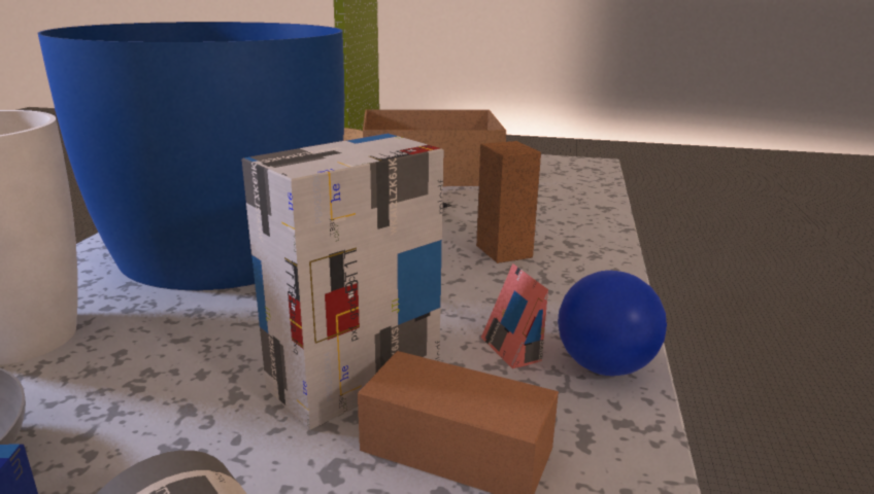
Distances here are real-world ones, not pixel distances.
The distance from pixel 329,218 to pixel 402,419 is 10.7 centimetres.
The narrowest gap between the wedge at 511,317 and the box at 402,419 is 6.6 centimetres.
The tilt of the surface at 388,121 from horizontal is 90°.
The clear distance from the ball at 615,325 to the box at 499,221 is 14.1 centimetres.
